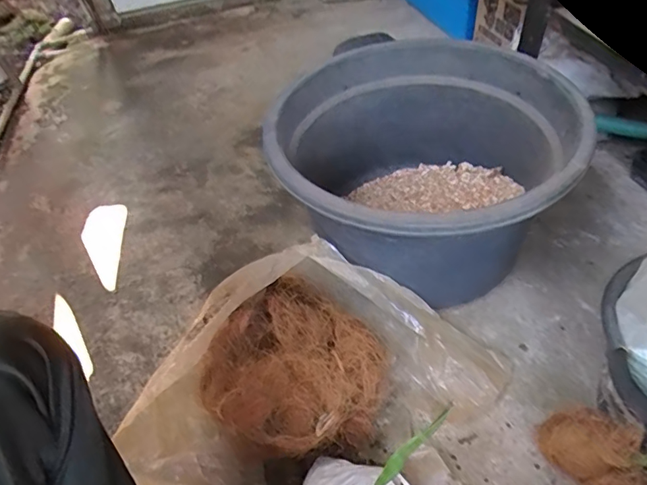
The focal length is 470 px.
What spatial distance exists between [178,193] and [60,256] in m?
0.285

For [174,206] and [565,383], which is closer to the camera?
[565,383]

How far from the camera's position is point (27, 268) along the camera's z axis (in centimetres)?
99.2

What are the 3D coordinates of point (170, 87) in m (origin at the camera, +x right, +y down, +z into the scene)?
(-0.467, -0.473, 1.451)

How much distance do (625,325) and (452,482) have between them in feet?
0.952

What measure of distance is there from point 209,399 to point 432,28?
1340 millimetres

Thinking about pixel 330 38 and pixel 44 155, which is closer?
pixel 44 155

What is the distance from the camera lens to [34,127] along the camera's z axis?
4.202 feet

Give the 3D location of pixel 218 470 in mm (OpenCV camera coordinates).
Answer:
(-134, 291, 605)

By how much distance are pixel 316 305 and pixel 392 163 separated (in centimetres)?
44.3

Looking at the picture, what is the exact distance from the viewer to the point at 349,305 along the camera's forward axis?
0.813m

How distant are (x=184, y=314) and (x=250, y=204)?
30.6 cm

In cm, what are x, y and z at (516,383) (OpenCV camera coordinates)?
(29.6, 21.7, 72.6)

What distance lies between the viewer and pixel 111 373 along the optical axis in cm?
80.6

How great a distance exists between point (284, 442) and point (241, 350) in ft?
0.478

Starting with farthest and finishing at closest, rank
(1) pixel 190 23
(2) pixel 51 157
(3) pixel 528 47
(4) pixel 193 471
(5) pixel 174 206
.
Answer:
(1) pixel 190 23 > (2) pixel 51 157 > (5) pixel 174 206 > (3) pixel 528 47 > (4) pixel 193 471

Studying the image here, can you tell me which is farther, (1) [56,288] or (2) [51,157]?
(2) [51,157]

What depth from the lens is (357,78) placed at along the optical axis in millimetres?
908

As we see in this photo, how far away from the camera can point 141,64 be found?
148.9 cm

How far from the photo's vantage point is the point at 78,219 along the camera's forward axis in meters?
1.066

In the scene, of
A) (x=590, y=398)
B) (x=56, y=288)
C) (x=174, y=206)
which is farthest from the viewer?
(x=174, y=206)

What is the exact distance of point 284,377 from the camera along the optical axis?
2.075ft

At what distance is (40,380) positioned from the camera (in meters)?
0.337
